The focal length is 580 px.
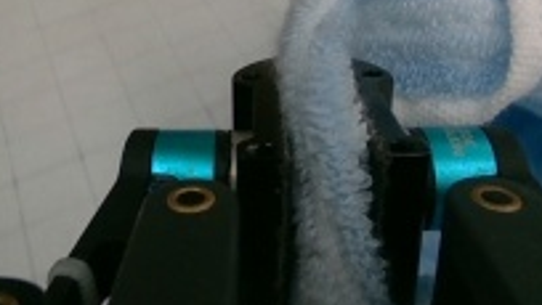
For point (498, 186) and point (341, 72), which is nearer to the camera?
point (498, 186)

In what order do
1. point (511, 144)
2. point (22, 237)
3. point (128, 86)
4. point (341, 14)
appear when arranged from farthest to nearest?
point (128, 86)
point (22, 237)
point (341, 14)
point (511, 144)

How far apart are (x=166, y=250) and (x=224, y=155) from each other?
0.027 m

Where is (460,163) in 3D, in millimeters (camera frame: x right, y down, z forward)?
(27, 1, 83)

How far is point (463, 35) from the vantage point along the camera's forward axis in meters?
0.126

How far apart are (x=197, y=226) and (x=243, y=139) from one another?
0.085 feet

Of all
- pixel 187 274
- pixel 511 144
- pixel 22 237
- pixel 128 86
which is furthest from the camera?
pixel 128 86

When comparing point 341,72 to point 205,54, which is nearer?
point 341,72

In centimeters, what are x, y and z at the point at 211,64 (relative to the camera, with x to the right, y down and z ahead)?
(-2.4, -3.5, 22.8)

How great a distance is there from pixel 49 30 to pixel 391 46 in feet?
0.554

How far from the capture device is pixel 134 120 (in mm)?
212

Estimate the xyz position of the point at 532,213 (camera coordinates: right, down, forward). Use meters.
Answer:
(0.030, 0.007, 0.069)

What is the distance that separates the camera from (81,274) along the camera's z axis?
67 mm

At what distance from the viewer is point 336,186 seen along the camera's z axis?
0.085 metres

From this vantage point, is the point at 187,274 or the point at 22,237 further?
the point at 22,237

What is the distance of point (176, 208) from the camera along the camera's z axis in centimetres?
6.9

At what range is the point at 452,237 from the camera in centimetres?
7.0

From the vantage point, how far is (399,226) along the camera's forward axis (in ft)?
0.273

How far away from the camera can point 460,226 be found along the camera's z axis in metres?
0.068

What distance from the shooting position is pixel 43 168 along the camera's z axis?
7.89 inches

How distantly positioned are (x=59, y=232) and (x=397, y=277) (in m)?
0.132
